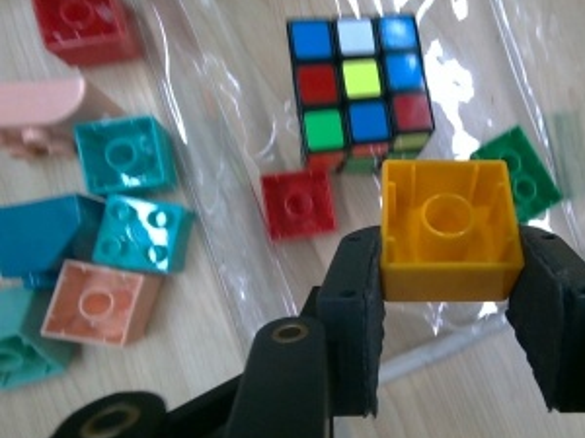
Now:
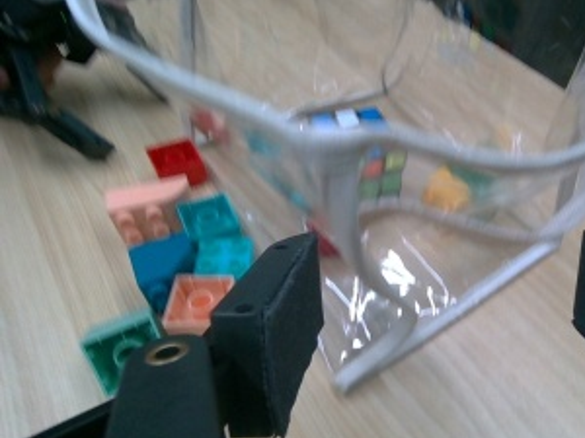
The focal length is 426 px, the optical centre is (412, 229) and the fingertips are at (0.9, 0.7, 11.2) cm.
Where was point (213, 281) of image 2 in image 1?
[117, 275]
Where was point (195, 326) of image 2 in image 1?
[88, 342]
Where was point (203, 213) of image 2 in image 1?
[115, 147]
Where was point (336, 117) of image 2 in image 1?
[336, 30]
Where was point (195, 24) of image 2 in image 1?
out of view
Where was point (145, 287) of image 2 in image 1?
[16, 276]
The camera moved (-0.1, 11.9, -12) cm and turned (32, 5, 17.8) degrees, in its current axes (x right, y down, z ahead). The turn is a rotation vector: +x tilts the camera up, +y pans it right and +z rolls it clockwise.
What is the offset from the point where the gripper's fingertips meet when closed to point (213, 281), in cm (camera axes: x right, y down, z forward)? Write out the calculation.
Match in image 1: (117, 275)
Lens distortion: small
Without the rotation = (117, 275) rotated by (-32, -5, -17.8) degrees = (21, 736)
Parallax in y = 736 - 281 = 455 px
Pixels from centre = 736 - 229 = 507 px
Depth = (focal length · move down - pixels from centre · move ahead) / parallax = (426 · 11.9 - 507 · (-12)) / 455 = (5069.4 - (-6084)) / 455 = 11153.4 / 455 = 24.5 cm
Right of the camera = (x - centre x) · depth / focal length = (213 - 412) · 24.5 / 426 = -11.4 cm
Down from the camera = (y - centre y) · depth / focal length = (281 - 229) · 24.5 / 426 = 3.0 cm
From the fingertips = (right, down, depth) - fingertips = (-11.4, 3.0, 24.5) - (0.9, 0.7, 11.2) = (-12.3, 2.3, 13.3) cm
Is that point where the fingertips would close? no
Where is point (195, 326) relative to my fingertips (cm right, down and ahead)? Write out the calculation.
Match in image 1: (88, 342)
Lens distortion: small
Without the rotation = (88, 342) rotated by (-32, -5, -17.8) degrees = (-51, 919)
Parallax in y = 919 - 326 = 593 px
Pixels from centre = 919 - 229 = 690 px
Depth = (focal length · move down - pixels from centre · move ahead) / parallax = (426 · 11.9 - 690 · (-12)) / 593 = (5069.4 - (-8280)) / 593 = 13349.4 / 593 = 22.5 cm
Right of the camera = (x - centre x) · depth / focal length = (195 - 412) · 22.5 / 426 = -11.5 cm
Down from the camera = (y - centre y) · depth / focal length = (326 - 229) · 22.5 / 426 = 5.1 cm
From the fingertips = (right, down, depth) - fingertips = (-11.5, 5.1, 22.5) - (0.9, 0.7, 11.2) = (-12.4, 4.4, 11.3) cm
Is that point where the fingertips would close? no
